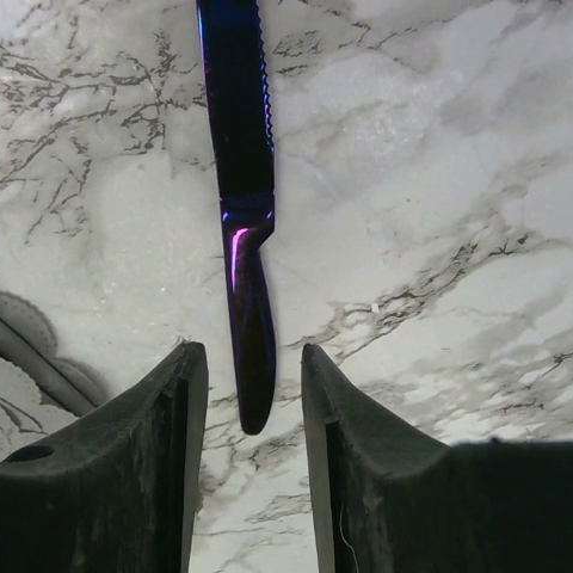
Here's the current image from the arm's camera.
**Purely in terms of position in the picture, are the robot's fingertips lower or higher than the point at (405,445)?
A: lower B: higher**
B: higher

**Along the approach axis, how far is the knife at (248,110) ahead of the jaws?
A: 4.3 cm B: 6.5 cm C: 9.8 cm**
B: 6.5 cm

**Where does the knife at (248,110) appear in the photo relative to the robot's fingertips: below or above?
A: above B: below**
A: above

